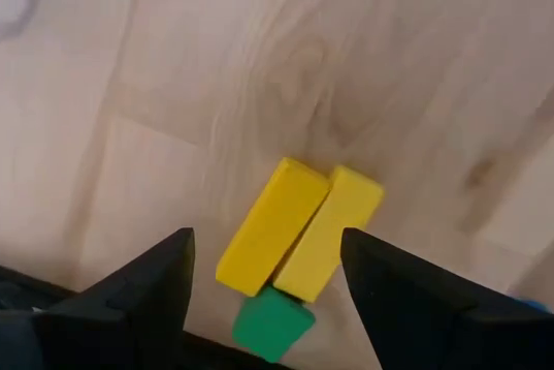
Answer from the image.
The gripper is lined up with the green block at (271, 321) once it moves 0.9 cm right and 7.0 cm down.
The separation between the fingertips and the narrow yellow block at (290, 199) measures 5.0 cm.
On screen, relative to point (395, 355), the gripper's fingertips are higher.
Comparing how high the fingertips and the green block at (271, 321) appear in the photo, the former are higher.
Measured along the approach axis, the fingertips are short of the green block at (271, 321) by 4.5 cm.
